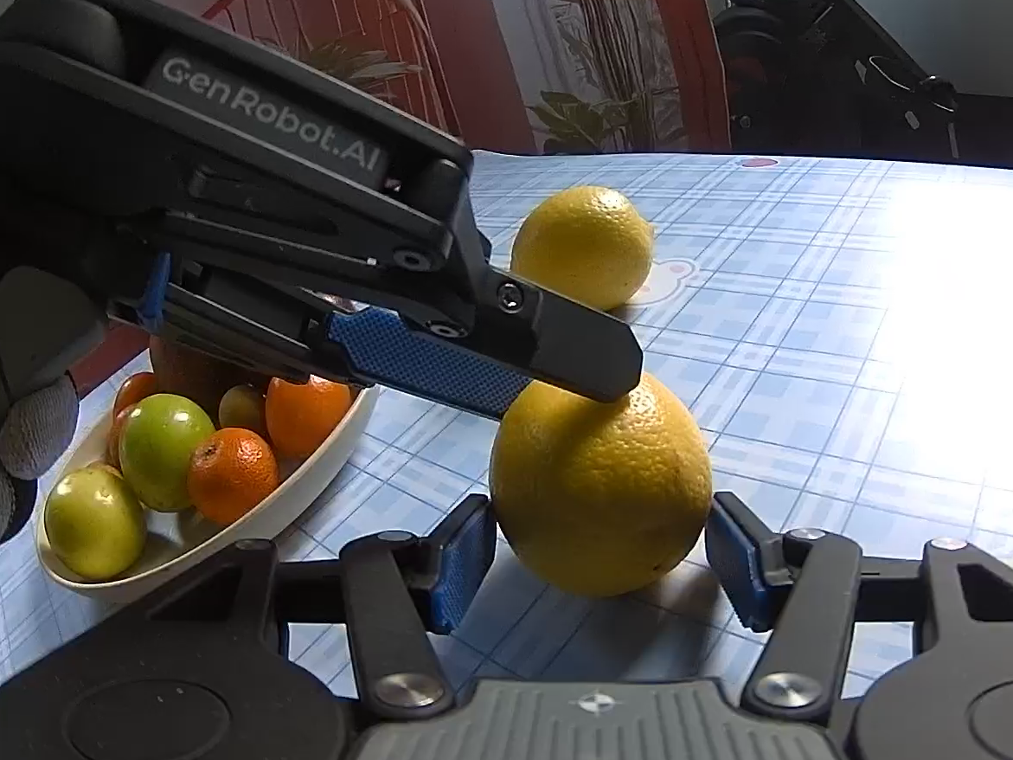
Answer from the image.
Is it the yellow fruit at (599, 491) or the exercise bike at (815, 73) that's farther from the camera?
the exercise bike

The yellow fruit at (599, 491) width?
4.6 centimetres

